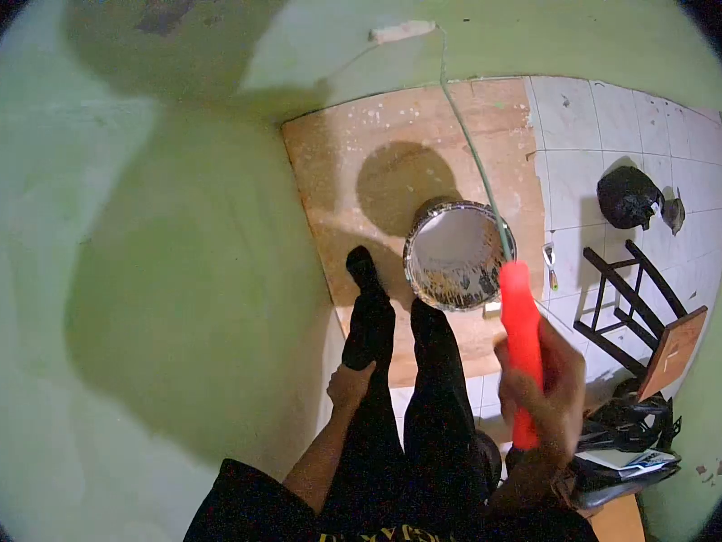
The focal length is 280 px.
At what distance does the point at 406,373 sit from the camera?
115.6 cm

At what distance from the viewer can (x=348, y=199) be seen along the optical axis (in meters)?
0.94

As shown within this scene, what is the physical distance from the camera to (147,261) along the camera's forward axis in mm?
396

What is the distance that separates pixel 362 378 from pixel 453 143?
751 mm

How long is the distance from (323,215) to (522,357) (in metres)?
0.87

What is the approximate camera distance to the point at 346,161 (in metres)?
0.88

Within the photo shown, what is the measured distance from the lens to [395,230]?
0.96 meters

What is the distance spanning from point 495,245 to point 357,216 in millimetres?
473

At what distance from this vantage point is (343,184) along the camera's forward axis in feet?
3.01

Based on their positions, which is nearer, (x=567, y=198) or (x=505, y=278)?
(x=505, y=278)

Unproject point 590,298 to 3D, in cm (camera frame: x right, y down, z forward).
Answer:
(99.3, 10.7, 89.3)

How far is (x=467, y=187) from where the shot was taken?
0.86m

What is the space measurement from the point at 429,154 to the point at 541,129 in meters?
0.45

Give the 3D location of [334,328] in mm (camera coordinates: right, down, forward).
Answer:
(-104, 222, 1068)

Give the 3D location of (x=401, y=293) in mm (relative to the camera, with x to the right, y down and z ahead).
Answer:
(151, 82, 1034)

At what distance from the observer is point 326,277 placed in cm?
107.3

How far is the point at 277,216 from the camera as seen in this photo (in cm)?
77.4

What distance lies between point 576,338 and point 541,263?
1.569 ft

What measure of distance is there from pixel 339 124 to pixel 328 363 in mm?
822
